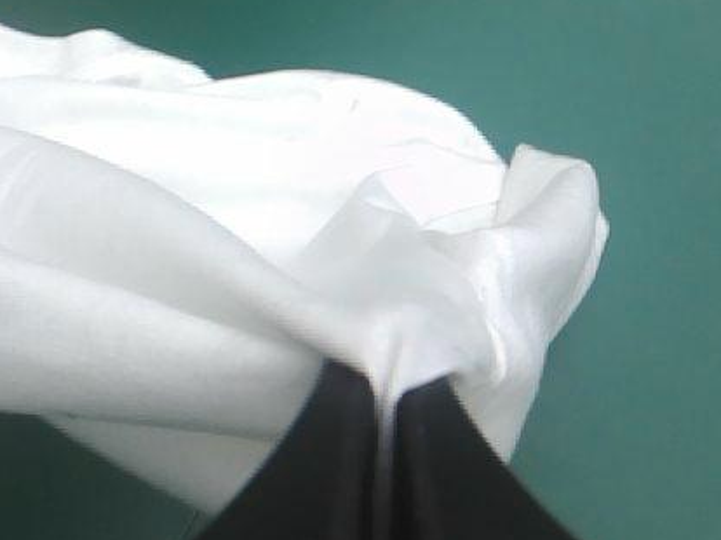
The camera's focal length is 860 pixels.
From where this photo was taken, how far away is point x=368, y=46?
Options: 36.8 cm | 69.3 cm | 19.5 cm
36.8 cm
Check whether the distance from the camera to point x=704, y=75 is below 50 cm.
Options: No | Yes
Yes
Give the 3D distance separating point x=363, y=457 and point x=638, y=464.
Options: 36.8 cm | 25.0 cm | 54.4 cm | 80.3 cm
25.0 cm
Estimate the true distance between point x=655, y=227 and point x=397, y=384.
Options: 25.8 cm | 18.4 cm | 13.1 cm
25.8 cm
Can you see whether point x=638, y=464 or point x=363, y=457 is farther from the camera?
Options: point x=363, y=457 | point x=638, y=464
point x=638, y=464
